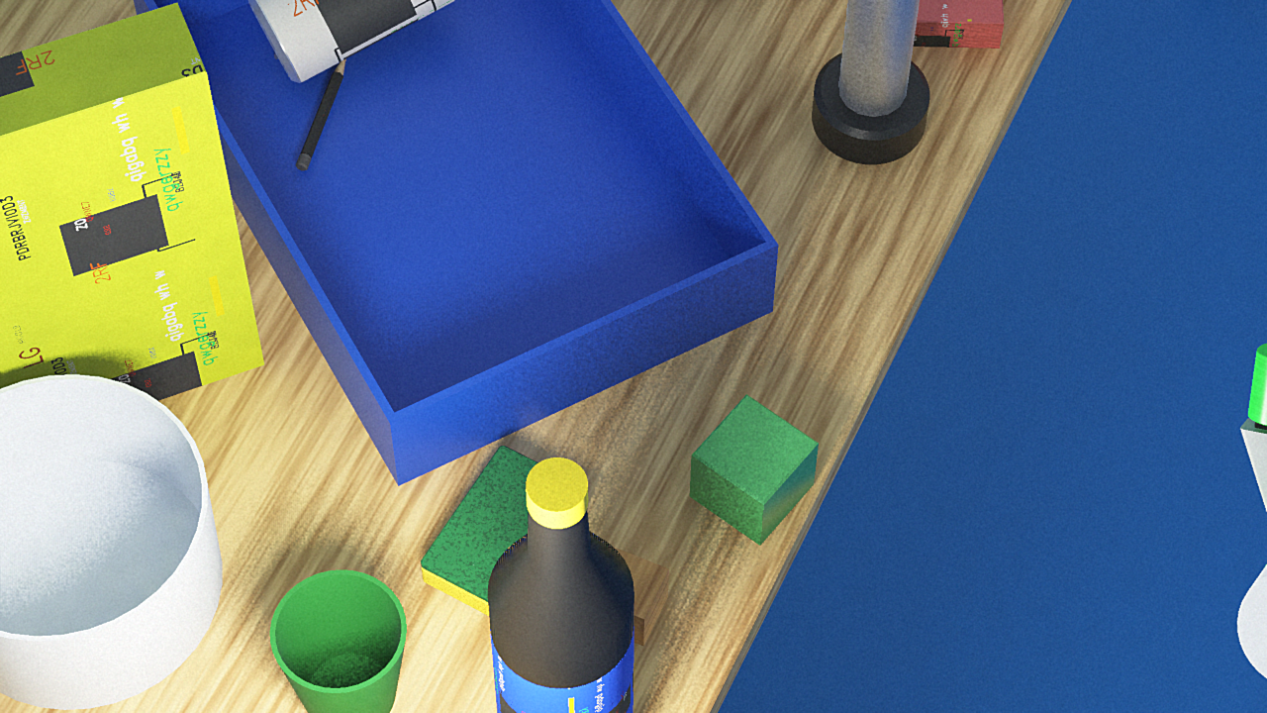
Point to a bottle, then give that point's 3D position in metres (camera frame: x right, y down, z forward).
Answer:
[561,607], at (-0.036, 0.126, 1.468)

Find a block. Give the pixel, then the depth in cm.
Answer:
[753,469], 169.8 cm

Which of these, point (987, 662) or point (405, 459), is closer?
point (405, 459)

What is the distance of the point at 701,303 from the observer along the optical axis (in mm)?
1763

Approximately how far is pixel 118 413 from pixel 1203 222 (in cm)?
143.7

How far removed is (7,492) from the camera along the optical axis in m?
1.744

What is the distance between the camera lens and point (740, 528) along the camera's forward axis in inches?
68.16

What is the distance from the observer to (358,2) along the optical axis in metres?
1.851

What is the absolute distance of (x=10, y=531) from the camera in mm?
1730

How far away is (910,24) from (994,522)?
970 millimetres

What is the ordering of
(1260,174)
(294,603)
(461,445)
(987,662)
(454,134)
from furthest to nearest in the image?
(1260,174) > (987,662) > (454,134) > (461,445) > (294,603)

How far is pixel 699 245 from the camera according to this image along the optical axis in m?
1.840

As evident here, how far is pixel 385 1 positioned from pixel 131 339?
29.1 cm

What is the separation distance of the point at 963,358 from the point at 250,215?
3.587 ft

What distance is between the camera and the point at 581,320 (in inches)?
71.29

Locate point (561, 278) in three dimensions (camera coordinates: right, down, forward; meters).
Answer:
(-0.045, -0.049, 1.827)

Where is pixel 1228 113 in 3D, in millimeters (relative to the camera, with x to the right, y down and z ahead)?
(595, -243, 2915)

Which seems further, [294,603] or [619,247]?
[619,247]

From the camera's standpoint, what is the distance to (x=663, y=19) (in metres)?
1.938
